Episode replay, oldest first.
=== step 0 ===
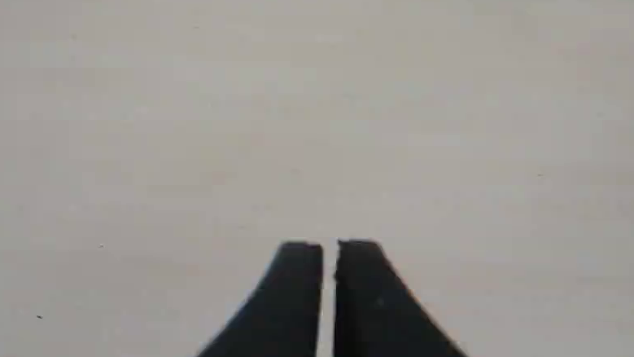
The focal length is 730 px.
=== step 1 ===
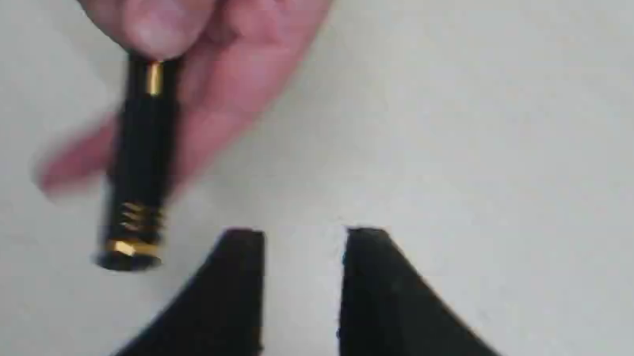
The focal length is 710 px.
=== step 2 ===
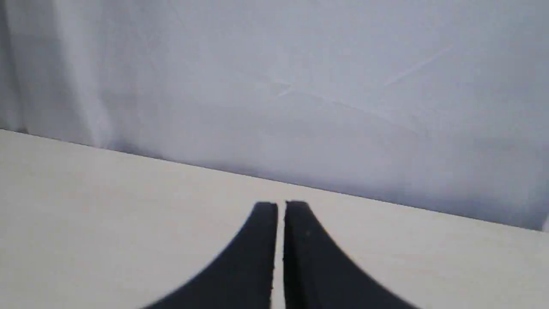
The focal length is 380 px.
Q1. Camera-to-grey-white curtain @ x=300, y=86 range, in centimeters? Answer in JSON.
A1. {"value_cm": 70.0}

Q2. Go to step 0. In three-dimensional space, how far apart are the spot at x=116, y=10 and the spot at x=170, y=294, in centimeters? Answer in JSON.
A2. {"value_cm": 28.8}

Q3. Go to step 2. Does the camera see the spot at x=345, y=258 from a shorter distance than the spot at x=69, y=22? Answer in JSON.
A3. {"value": true}

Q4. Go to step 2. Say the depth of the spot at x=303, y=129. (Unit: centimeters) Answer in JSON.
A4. {"value_cm": 73.2}

